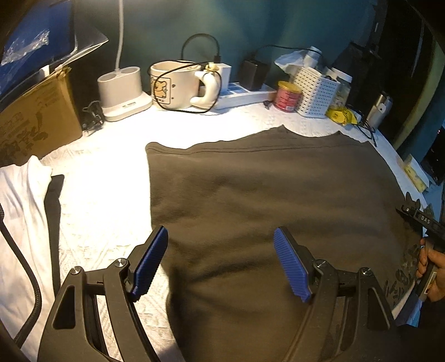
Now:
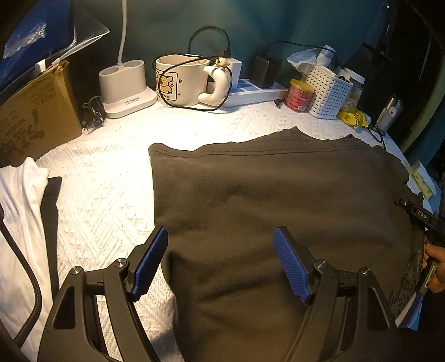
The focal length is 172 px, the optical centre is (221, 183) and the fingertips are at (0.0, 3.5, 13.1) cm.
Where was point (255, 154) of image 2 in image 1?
[243, 151]
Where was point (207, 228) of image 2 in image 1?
[198, 215]
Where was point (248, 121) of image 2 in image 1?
[238, 122]
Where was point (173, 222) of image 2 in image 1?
[167, 210]
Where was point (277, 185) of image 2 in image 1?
[263, 178]
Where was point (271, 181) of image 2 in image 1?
[258, 175]
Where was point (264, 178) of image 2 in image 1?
[251, 172]
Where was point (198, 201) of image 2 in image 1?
[189, 192]
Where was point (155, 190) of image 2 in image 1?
[151, 182]
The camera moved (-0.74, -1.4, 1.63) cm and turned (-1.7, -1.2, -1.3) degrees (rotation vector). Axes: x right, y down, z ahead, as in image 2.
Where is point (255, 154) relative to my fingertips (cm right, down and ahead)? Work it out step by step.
In image 1: (243, 151)
Lens distortion: small
Corrected for the turn = (243, 151) rotated by (1.7, 1.2, 1.3) degrees = (248, 146)
Parallax in y = 146 - 154 = -8 px, too small to triangulate
Depth by eye: about 21.7 cm
Right of the camera: about 4.4 cm
Down from the camera: about -3.8 cm
From the fingertips = (right, down, depth) - fingertips = (4.4, -3.8, 21.7) - (0.0, 3.5, 13.1) = (4.4, -7.3, 8.6) cm
Between the fingers? no
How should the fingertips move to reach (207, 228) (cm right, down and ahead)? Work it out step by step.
In image 1: (198, 215)
Lens distortion: small
Corrected for the turn = (198, 215) rotated by (1.7, 1.2, 1.3) degrees = (201, 209)
Parallax in y = 209 - 228 = -19 px
Pixels from centre = 209 - 183 = 26 px
Depth = (focal length * move down - pixels from centre * move ahead) / parallax = (172 * (-1.4) - 26 * 1.63) / (-19) = (-240.8 - 42.38) / (-19) = -283.18 / (-19) = 14.9 cm
Right of the camera = (x - centre x) * depth / focal length = (207 - 221) * 14.9 / 172 = -1.2 cm
Down from the camera = (y - centre y) * depth / focal length = (228 - 183) * 14.9 / 172 = 3.9 cm
From the fingertips = (right, down, depth) - fingertips = (-1.2, 3.9, 14.9) - (0.0, 3.5, 13.1) = (-1.2, 0.4, 1.8) cm
Between the fingers? no
